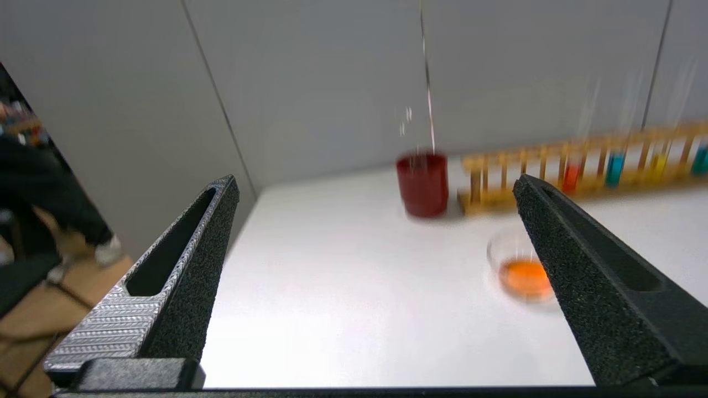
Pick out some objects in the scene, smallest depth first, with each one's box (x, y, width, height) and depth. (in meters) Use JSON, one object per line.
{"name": "orange liquid", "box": [499, 259, 54, 41], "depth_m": 0.415}
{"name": "clear bowl", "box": [487, 229, 67, 73], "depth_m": 0.447}
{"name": "yellow vial", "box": [648, 152, 20, 30], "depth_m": 0.505}
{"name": "dark red cup", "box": [396, 153, 53, 65], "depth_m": 0.527}
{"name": "wooden rack", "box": [458, 122, 250, 93], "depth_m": 0.610}

